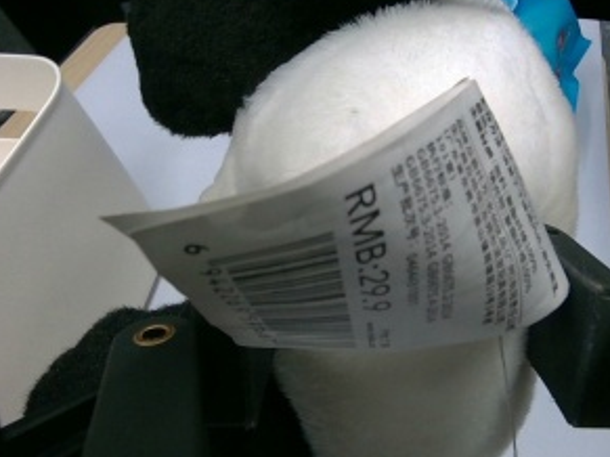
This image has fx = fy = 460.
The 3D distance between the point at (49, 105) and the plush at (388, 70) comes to 7.7 inches.
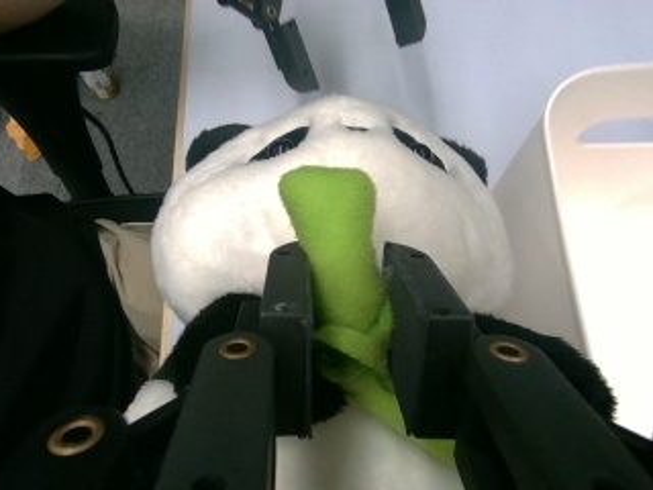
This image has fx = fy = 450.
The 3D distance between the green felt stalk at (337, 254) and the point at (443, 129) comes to 12.2 inches.
